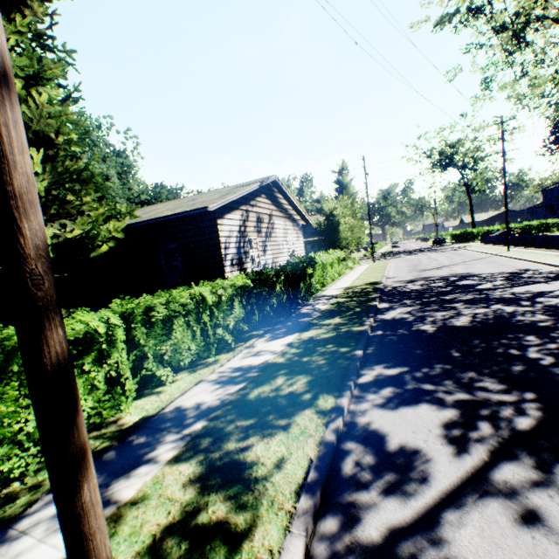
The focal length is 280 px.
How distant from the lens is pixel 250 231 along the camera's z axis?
1292 cm

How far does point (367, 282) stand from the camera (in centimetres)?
1773

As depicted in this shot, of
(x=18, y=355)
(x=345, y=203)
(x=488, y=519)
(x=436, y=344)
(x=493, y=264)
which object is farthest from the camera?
(x=345, y=203)

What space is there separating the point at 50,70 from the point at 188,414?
1236cm

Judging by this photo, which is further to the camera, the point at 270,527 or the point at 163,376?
the point at 163,376

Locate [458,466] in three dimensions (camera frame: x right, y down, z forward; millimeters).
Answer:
(2073, 2164, 3229)

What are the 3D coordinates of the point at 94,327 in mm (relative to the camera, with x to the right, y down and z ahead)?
(-2992, 785, 4527)

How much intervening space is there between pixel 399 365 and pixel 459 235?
2394 inches

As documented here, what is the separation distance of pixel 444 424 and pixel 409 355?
8.23 ft

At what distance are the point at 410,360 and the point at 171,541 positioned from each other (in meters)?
5.29

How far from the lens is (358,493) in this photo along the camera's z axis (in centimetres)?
307

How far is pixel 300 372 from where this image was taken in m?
6.00

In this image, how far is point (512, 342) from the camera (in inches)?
250

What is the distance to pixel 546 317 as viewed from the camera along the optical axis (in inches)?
302

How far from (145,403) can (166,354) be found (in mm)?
1086

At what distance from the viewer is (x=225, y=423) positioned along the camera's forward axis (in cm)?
449

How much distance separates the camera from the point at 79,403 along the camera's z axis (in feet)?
4.55

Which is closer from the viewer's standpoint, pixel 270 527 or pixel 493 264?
pixel 270 527

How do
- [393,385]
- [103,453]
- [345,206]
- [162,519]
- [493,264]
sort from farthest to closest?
[345,206]
[493,264]
[393,385]
[103,453]
[162,519]

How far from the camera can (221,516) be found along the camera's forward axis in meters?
2.87

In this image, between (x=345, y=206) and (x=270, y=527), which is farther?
(x=345, y=206)

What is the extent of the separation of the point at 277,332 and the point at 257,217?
6575 mm

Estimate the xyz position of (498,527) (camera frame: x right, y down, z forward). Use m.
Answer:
(1.98, 2.24, 2.53)
